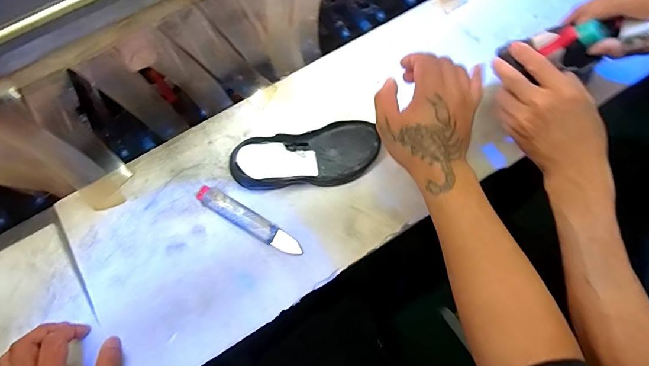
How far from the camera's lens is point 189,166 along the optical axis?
0.534m

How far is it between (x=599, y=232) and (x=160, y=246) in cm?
52.4

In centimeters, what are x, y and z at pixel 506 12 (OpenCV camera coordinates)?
(30.0, -28.2, 58.9)

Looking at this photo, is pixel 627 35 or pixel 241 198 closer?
pixel 627 35

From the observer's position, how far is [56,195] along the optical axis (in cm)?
52.8

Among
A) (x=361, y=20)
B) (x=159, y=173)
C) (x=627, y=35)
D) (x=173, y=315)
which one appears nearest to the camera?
(x=627, y=35)

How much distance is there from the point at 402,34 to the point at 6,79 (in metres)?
0.506

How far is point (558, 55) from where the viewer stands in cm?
39.8

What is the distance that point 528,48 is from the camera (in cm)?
40.7

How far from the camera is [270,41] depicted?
1.675 feet

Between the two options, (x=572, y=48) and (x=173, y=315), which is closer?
(x=572, y=48)

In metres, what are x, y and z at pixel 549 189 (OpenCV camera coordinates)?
(0.252, 0.007, 0.402)

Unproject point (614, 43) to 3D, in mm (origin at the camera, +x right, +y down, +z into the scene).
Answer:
(315, -151, 384)

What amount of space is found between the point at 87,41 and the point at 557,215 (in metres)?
0.524

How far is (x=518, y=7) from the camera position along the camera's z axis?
0.590 metres

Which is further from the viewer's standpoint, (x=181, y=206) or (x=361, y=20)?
(x=361, y=20)

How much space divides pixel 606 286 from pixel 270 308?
0.371 meters

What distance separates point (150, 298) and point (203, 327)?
8.0 cm

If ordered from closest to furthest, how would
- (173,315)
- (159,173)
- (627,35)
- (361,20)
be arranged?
1. (627,35)
2. (173,315)
3. (159,173)
4. (361,20)

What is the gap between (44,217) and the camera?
52.4 centimetres

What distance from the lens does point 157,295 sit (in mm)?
484

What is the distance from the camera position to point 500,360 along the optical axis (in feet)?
1.062

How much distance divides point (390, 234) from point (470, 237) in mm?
150
